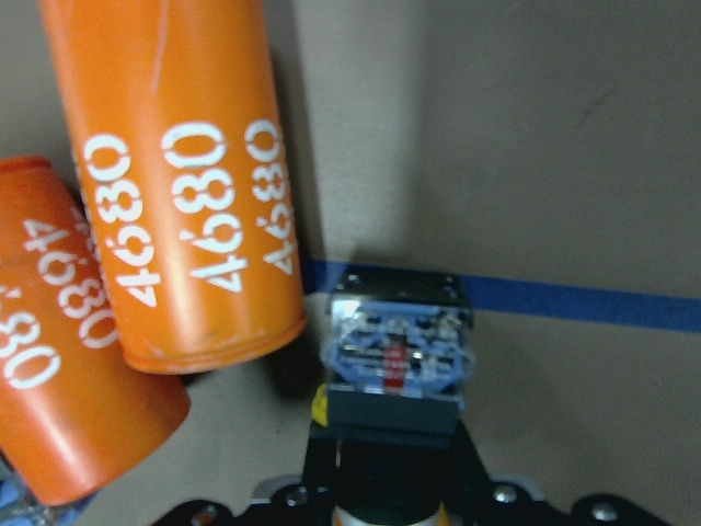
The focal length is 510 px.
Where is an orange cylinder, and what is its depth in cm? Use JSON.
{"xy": [167, 81], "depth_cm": 9.6}
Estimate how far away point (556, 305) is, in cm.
14.3
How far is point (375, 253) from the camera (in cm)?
14.5
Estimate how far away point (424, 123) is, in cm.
13.4
